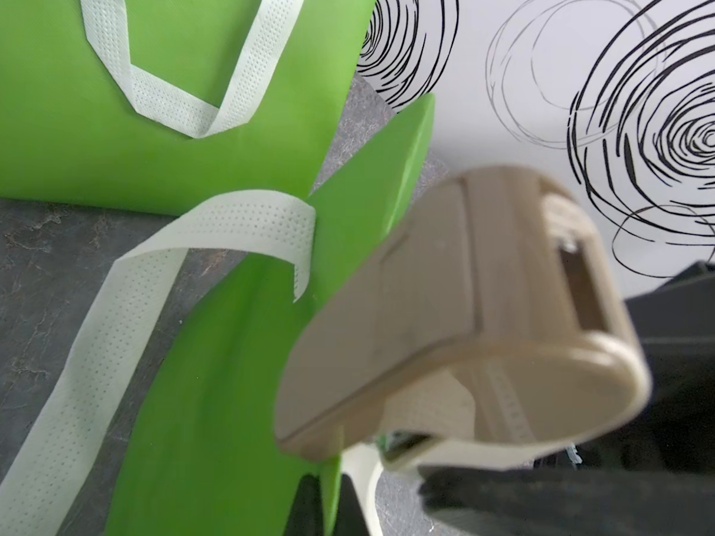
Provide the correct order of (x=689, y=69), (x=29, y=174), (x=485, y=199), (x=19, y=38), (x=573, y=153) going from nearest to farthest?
(x=485, y=199)
(x=19, y=38)
(x=29, y=174)
(x=689, y=69)
(x=573, y=153)

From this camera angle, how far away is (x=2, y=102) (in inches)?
8.38

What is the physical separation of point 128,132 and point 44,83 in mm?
49

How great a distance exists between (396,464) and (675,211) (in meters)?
0.690

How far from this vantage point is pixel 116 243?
0.301 metres

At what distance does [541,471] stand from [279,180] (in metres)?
0.281

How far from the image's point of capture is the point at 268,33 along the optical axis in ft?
0.814

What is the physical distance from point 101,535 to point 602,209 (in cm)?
70.8

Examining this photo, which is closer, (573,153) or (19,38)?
(19,38)

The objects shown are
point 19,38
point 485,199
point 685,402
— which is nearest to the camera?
point 485,199

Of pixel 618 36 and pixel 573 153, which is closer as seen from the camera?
pixel 618 36

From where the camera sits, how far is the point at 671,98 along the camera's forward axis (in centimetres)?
53.8

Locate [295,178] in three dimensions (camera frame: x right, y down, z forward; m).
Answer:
(-0.053, -0.069, 0.324)

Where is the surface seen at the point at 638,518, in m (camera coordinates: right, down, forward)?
(0.046, 0.039, 0.070)

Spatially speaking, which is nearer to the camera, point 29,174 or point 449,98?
point 29,174

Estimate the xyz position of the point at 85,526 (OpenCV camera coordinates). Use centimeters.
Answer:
(-16.0, 14.2, 21.7)

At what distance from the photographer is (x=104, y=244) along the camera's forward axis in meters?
0.296

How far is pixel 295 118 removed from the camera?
29.2 cm

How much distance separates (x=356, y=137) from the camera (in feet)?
1.796

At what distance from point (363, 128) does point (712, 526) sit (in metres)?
0.548

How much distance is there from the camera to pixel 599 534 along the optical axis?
71mm

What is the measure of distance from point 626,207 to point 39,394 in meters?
0.730

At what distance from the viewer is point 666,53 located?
1.697 ft
